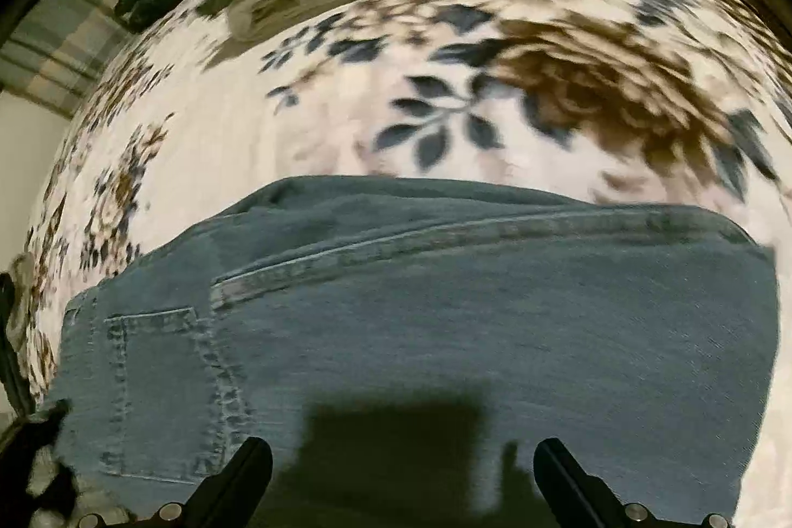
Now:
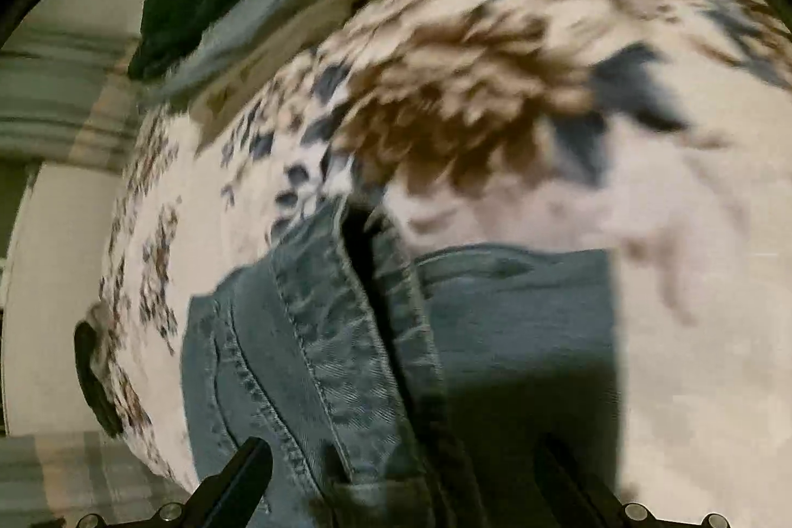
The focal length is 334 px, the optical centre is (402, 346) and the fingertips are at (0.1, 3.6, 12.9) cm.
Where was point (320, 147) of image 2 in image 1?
[467, 69]
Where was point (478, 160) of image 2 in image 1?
[664, 146]
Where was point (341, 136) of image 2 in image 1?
[500, 67]
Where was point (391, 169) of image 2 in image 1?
[576, 119]
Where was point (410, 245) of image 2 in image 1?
[602, 195]
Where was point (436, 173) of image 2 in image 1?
[628, 140]
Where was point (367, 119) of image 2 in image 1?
[538, 64]
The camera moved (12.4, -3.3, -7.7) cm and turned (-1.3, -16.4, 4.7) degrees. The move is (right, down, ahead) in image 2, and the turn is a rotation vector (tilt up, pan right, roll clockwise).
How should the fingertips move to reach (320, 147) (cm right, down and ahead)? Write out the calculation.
Same point in image 1: (467, 69)
Lens distortion: too large to triangulate
Depth by eye ~ 20.4 cm
Right of the camera ~ -5.9 cm
Down from the camera ~ -14.4 cm
From the fingertips = (right, down, depth) - fingertips = (-5.9, -14.4, 20.4) - (0.1, 3.6, 12.9) = (-6.0, -18.0, 7.5) cm
Is that point where the fingertips would close? no
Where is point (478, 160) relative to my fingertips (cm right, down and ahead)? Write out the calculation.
Same point in image 1: (664, 146)
Lens distortion: too large to triangulate
Depth by eye ~ 14.5 cm
Right of the camera ~ 3.8 cm
Down from the camera ~ -9.4 cm
From the fingertips = (right, down, depth) - fingertips = (3.8, -9.4, 14.5) - (0.1, 3.6, 12.9) = (3.7, -13.0, 1.6) cm
Is that point where the fingertips would close? no
